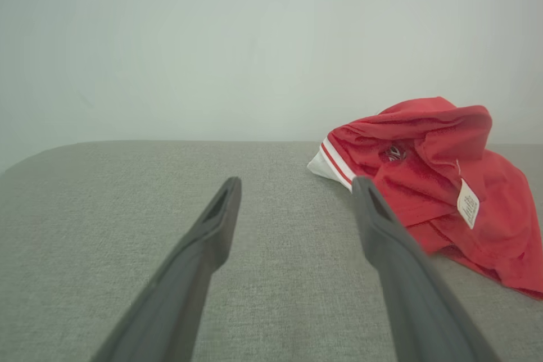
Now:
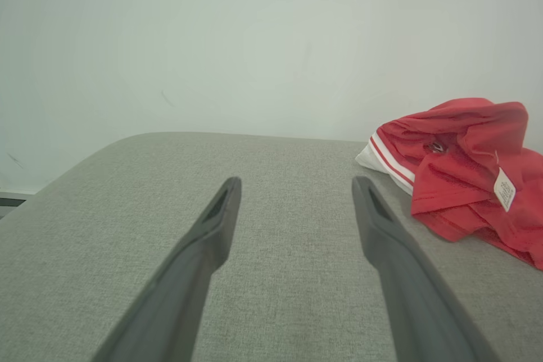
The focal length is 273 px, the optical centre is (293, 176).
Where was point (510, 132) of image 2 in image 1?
[472, 140]
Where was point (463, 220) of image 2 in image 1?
[425, 239]
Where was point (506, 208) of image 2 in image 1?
[471, 225]
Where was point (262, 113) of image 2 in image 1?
[207, 113]
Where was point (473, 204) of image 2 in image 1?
[434, 220]
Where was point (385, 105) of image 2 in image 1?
[340, 100]
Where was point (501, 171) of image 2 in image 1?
[463, 183]
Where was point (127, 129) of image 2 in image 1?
[49, 138]
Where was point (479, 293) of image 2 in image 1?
hidden
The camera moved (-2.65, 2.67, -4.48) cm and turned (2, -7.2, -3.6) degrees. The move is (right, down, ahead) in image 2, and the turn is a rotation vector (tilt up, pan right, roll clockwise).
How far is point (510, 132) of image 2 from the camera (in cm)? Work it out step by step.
Match in image 1: (472, 140)
Lens distortion: too large to triangulate
Depth by eye: about 23.9 cm
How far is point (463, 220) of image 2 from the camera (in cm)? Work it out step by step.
Match in image 1: (425, 239)
Lens distortion: small
With the camera's turn undone = (425, 239) rotated by (-2, 7.2, 3.6) degrees = (467, 264)
Shift in y = 264 - 220 = 44 px
Pixels from centre = 264 - 176 = 88 px
Depth = (focal length * move down - pixels from centre * move ahead) / shift = (273 * 2.67 - 88 * (-4.48)) / 44 = (728.91 - (-394.24)) / 44 = 1123.15 / 44 = 25.5 cm
